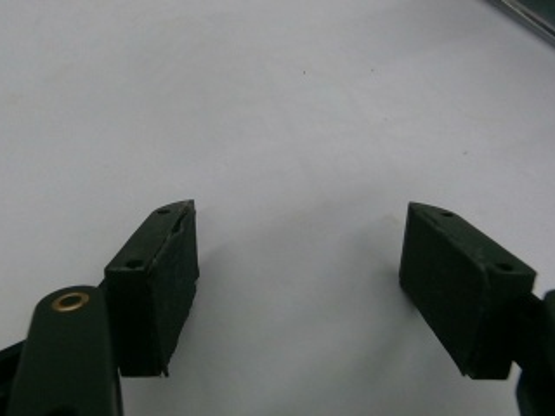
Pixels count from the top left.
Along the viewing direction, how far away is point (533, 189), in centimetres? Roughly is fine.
I'd say 13 cm.
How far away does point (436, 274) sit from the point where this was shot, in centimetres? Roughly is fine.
Estimated at 8 cm.
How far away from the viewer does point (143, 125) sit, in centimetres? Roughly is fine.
I'd estimate 13 cm.
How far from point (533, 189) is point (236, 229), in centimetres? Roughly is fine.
Roughly 10 cm in a straight line.
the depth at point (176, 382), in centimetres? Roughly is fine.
9 cm.
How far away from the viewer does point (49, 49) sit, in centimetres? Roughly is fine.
It's roughly 15 cm from the lens.
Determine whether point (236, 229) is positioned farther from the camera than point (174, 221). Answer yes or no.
yes
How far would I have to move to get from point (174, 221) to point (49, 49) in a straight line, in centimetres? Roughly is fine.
Just about 12 cm.
